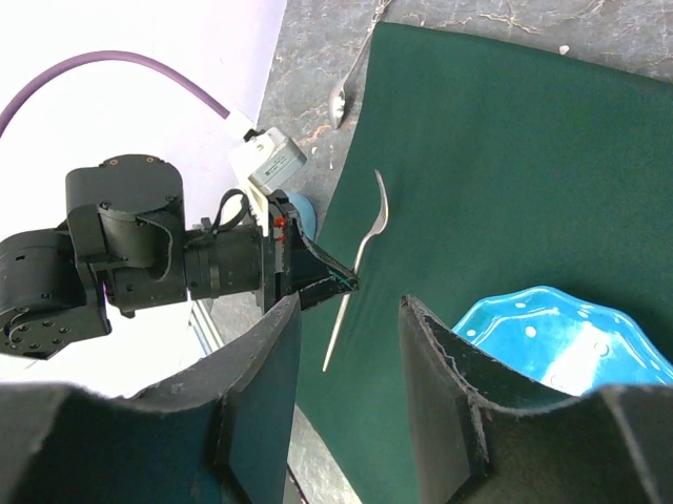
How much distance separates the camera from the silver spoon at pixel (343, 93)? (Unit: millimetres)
521
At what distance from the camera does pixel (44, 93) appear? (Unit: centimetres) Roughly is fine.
64
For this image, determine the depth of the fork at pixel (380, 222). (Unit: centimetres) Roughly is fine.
46
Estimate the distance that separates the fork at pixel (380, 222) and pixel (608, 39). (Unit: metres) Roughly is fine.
0.24
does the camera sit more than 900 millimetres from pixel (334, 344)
no
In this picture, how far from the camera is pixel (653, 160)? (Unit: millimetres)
255
